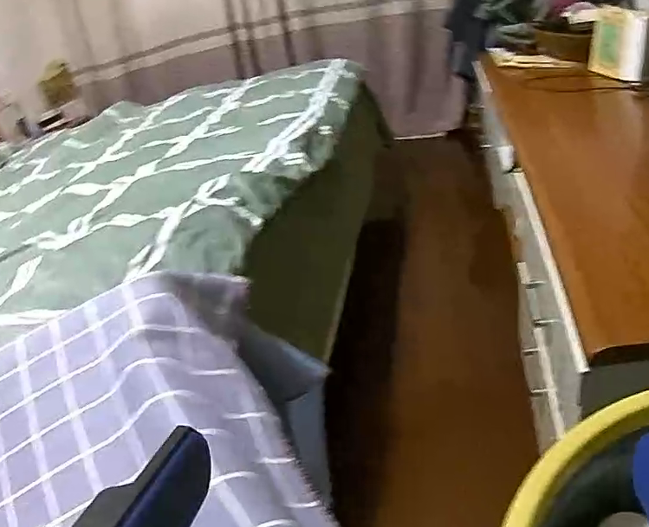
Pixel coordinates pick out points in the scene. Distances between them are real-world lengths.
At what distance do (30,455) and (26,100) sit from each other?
3343 mm

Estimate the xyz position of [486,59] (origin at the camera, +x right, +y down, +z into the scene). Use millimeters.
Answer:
(526, -703, 1657)

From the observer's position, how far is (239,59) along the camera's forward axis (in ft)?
8.958

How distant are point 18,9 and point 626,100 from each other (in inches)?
131.33

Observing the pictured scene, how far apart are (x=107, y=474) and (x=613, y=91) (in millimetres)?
1351

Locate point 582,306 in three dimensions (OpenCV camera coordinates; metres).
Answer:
(0.271, 0.045, 0.514)

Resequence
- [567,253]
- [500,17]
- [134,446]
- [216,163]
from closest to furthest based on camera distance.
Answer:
[134,446]
[567,253]
[216,163]
[500,17]

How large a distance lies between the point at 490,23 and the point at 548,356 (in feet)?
4.990

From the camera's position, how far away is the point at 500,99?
123.1cm

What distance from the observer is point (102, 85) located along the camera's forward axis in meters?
2.901

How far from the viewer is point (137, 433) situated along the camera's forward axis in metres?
0.226

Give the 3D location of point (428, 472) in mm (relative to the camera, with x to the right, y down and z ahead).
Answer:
(216, 458, 1084)

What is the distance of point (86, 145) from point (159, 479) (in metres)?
1.869

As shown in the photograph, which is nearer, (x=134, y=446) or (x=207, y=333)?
(x=134, y=446)

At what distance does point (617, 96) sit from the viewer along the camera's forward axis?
3.621 feet

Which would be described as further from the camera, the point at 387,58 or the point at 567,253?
the point at 387,58

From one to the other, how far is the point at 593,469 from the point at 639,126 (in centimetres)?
92.0

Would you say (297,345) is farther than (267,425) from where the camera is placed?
Yes

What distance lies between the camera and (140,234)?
0.860 metres

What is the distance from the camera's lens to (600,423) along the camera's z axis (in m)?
0.238

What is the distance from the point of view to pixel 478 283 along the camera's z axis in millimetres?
1634

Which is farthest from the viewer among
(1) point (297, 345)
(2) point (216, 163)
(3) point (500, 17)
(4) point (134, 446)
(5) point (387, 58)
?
(5) point (387, 58)

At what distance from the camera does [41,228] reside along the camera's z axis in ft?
3.623
